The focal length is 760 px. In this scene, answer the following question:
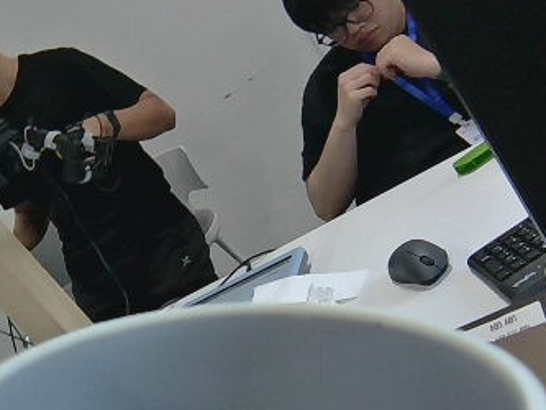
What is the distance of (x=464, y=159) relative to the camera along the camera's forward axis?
4.176ft

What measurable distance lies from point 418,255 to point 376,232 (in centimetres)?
22.0

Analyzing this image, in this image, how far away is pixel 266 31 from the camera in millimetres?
2570

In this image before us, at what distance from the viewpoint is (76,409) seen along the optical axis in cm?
12.6

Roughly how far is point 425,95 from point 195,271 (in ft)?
2.25

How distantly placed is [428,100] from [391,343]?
4.883 ft

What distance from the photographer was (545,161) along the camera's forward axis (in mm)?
636

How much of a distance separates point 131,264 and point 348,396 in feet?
5.80

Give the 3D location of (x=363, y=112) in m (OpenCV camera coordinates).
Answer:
(0.182, -0.189, 1.625)

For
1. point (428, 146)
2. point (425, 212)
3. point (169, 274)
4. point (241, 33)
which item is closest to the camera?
point (425, 212)

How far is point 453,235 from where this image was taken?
111.9 centimetres

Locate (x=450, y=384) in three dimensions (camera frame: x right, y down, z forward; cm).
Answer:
(2.9, 2.9, 12.6)

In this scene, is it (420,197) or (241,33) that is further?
(241,33)

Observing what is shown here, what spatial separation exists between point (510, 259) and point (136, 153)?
1213 mm

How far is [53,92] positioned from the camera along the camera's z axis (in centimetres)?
187.3

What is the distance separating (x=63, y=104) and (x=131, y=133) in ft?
0.62

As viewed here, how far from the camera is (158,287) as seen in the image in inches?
72.66

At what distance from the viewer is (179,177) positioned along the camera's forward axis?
2068 mm

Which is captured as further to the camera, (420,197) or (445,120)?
(445,120)

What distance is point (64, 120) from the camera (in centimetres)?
187.7

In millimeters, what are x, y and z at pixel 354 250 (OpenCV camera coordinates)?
(133, 75, 1272)

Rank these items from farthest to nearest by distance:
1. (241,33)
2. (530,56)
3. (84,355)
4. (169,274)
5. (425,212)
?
1. (241,33)
2. (169,274)
3. (425,212)
4. (530,56)
5. (84,355)
